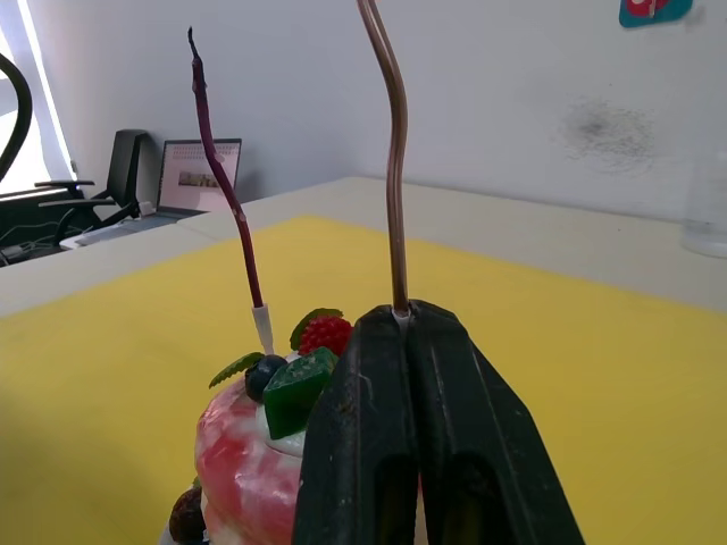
Between point (353, 332) and point (659, 147), the object deeper in the scene is point (659, 147).
Of point (502, 260) and point (457, 330), the more remote from the camera is point (502, 260).
In camera coordinates, point (663, 31) has a depth of 46.6 centimeters.
The distance between the lens and point (637, 147) is 51.8 centimeters.
distance from point (637, 147) to point (663, 31) is roughly 12.1 centimeters
The camera is separated from point (598, 149) by 54.9 centimeters.
From point (353, 332) to point (502, 260) it is 37.4 centimeters.
